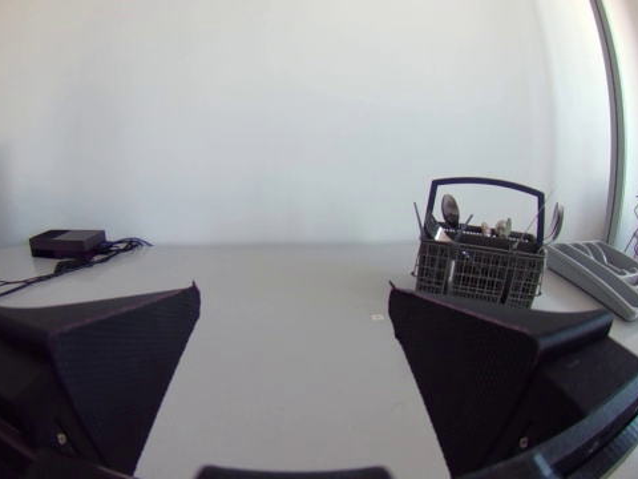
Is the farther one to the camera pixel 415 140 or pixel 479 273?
pixel 415 140

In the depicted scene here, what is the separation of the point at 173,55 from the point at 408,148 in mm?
697

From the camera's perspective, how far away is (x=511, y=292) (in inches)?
15.72

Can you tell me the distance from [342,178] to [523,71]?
0.763m

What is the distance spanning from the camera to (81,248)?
23.38 inches

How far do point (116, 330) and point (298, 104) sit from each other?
75.4 centimetres

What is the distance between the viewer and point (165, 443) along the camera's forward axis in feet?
0.681

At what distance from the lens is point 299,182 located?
0.775 m

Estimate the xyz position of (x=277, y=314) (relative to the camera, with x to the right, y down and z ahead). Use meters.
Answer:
(-0.065, 0.120, 0.466)

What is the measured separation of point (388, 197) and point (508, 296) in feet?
1.548

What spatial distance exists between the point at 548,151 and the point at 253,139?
101.7cm

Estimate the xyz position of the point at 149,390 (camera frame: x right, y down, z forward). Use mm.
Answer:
(-44, 42, 65)

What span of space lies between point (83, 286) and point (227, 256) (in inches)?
14.03

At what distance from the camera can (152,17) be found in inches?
22.92

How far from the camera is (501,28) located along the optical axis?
687 millimetres

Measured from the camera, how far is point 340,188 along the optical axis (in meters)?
0.790

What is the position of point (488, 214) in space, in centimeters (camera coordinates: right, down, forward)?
(55.0, -6.9, 86.5)

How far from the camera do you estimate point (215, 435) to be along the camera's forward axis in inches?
9.10

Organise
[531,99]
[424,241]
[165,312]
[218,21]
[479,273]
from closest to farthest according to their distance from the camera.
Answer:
[165,312], [479,273], [424,241], [218,21], [531,99]

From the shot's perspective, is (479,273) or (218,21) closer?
(479,273)

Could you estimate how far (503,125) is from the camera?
2.578 ft

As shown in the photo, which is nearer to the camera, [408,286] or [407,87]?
[408,286]

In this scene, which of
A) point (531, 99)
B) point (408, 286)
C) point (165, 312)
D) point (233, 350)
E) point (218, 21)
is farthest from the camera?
point (531, 99)
